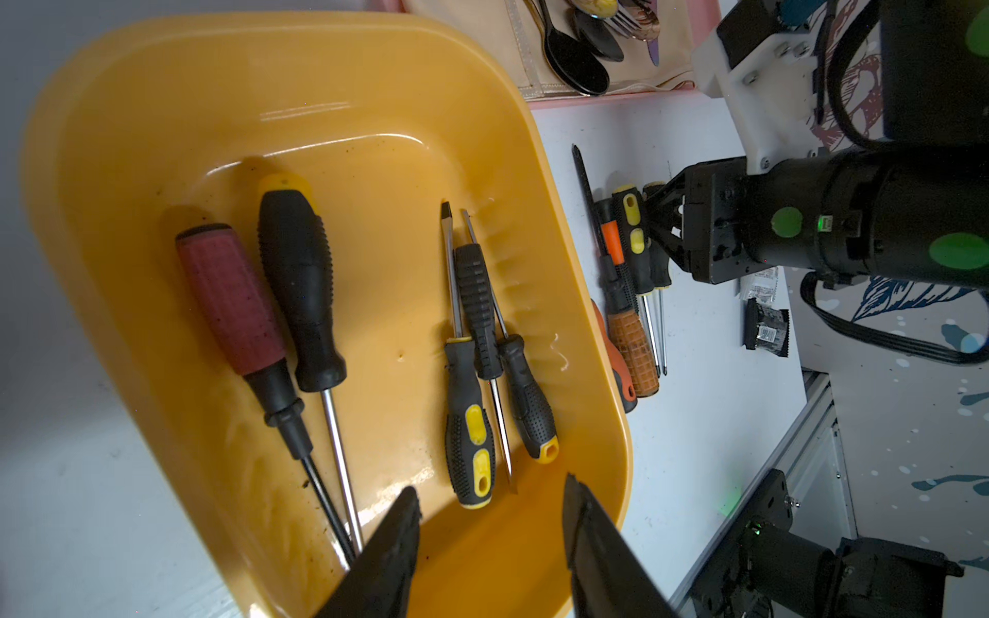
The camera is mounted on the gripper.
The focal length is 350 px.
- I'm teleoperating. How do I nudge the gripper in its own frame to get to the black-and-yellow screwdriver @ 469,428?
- left by 1.2 cm, down by 4.8 cm, forward by 7.2 cm
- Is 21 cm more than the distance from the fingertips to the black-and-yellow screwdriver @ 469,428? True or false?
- true
